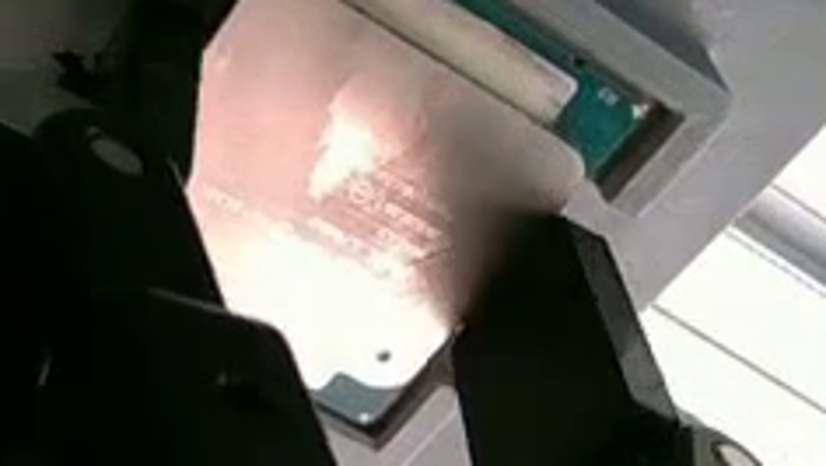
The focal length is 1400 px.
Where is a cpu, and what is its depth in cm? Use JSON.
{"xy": [362, 183], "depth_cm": 14.6}
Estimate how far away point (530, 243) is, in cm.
15.0
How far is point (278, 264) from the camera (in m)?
0.15
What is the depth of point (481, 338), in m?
0.15
